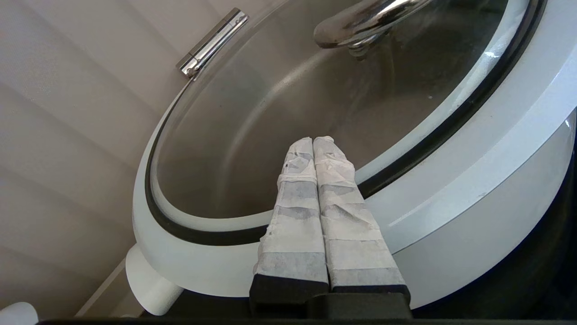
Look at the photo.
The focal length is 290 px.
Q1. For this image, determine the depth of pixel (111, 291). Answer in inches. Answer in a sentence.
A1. Looking through the camera, pixel (111, 291) is about 14.9 inches away.

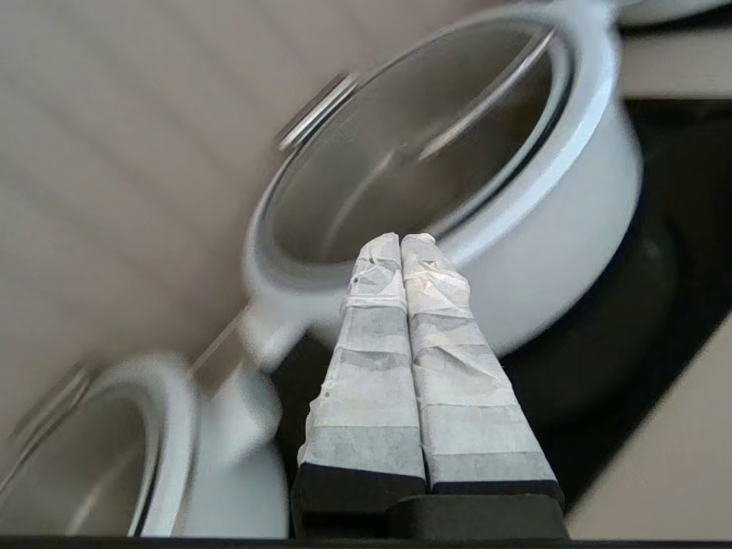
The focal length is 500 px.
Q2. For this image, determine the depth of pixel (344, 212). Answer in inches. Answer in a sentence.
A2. Looking through the camera, pixel (344, 212) is about 21.8 inches away.

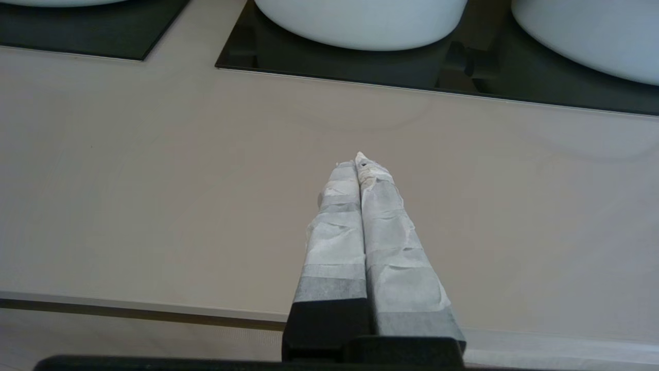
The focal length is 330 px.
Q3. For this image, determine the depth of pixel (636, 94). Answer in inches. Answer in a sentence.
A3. Looking through the camera, pixel (636, 94) is about 14.6 inches away.

